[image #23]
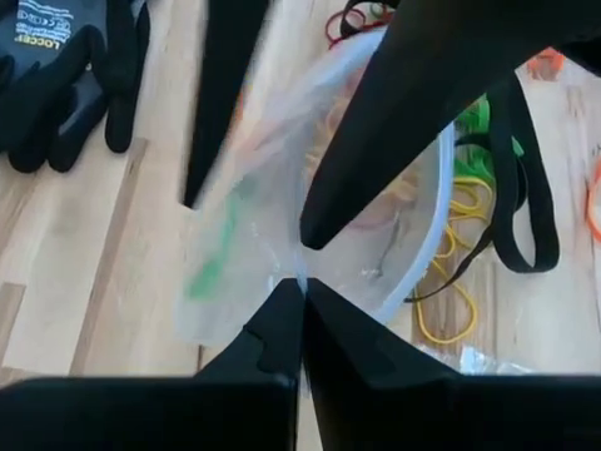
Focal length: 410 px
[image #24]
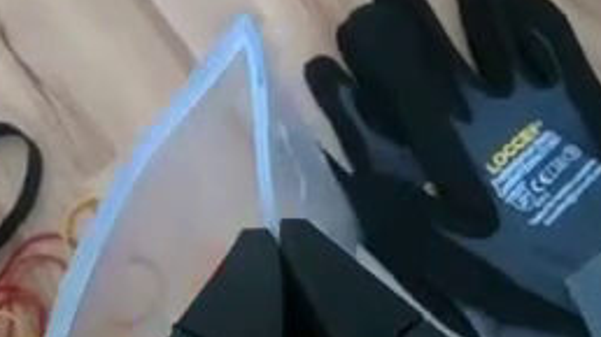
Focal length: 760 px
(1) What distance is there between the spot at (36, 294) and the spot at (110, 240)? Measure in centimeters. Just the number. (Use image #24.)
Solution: 4.7
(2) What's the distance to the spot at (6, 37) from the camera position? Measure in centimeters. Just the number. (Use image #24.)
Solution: 42.2
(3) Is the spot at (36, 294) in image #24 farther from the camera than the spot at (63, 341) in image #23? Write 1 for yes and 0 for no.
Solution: 1
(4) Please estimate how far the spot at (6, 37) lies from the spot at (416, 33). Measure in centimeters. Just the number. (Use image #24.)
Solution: 23.3
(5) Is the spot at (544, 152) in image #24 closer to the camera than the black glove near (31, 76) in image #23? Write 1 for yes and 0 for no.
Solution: 0
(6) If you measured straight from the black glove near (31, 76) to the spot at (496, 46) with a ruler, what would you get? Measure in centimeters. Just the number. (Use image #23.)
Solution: 31.2
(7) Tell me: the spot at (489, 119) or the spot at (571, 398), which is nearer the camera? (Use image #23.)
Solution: spot at (571, 398)
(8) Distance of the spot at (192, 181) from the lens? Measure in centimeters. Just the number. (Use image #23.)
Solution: 8.2
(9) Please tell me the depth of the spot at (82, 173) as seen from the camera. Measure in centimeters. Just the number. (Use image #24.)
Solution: 39.3
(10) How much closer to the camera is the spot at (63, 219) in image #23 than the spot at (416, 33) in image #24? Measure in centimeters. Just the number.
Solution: 9.0
